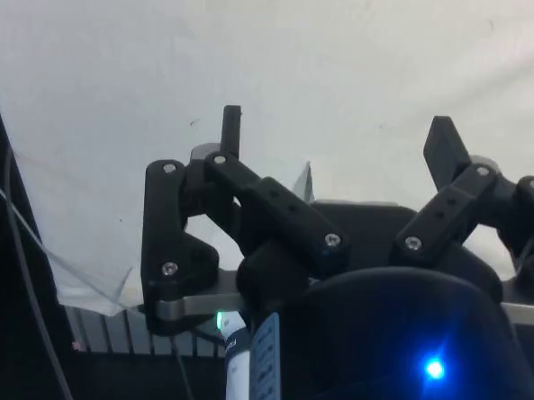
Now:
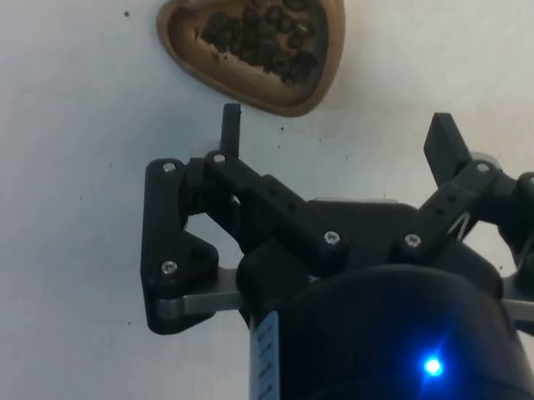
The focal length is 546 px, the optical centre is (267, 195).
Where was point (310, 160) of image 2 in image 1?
out of view
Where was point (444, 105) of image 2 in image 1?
out of view
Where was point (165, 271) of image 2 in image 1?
moved
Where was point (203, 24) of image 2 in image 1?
out of view
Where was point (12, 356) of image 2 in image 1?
[25, 36]
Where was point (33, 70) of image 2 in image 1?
out of view
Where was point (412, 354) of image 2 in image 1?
on the gripper
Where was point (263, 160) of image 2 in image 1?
out of view
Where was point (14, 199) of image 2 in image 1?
out of view
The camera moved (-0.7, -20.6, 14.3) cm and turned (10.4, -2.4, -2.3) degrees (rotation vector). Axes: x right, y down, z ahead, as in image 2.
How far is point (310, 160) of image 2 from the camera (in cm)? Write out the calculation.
Match in image 1: out of view, so can't triangulate
Estimated depth ≈ 33.7 cm
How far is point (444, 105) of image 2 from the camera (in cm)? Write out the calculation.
Match in image 1: out of view, so can't triangulate
Estimated depth ≈ 31.0 cm
